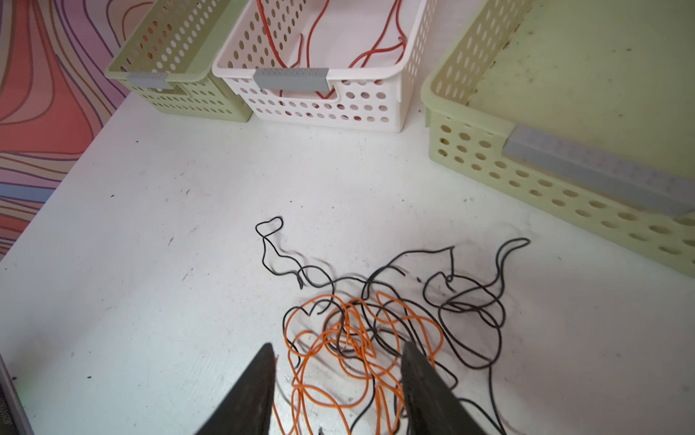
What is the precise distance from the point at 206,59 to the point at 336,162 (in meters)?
0.344

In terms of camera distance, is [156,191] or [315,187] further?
[156,191]

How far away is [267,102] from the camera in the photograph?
0.286 m

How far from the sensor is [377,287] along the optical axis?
0.703 feet

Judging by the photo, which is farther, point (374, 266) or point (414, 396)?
point (374, 266)

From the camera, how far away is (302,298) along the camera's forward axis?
23.1 cm

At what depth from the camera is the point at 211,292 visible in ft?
0.863

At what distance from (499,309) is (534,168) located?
9.8 cm

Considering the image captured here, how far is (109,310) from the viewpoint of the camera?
0.977 ft

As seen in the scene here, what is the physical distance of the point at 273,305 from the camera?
237mm

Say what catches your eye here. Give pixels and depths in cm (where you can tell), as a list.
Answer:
- orange cable (349, 331)
- black cable (498, 331)
- table (150, 264): 30.4 cm

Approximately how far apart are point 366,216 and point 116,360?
312 mm

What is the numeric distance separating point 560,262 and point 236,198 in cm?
31.7

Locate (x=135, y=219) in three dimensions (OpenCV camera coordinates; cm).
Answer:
(-27.9, 0.5, 34.2)

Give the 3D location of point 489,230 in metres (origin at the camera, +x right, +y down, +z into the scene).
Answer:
(0.130, 0.011, 0.203)

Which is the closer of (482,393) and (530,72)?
(482,393)

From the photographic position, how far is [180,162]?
356 mm

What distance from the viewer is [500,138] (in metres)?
0.147
